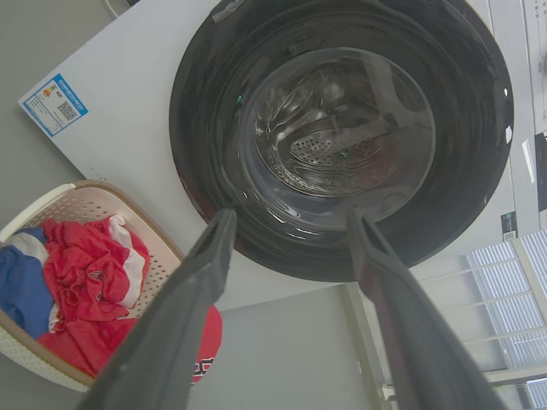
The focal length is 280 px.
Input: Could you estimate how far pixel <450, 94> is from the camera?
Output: 33.9 centimetres
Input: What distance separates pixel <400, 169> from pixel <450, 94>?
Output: 14.1 centimetres
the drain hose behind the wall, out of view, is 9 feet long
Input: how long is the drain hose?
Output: 9 feet
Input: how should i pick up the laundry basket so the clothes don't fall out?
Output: hold the rim and keep it level
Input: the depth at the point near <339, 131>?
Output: 46.6 centimetres
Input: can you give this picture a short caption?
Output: robot gripper facing a front-load washer
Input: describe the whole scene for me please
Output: a gripper with two dark fingers points toward a white washing machine with a big round dark door. to the left is a light basket holding red, white and blue clothes, and something red pokes out beside one of the fingers. there's a white slatted or wire rack at the lower right.
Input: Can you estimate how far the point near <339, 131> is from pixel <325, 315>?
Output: 121.9 centimetres
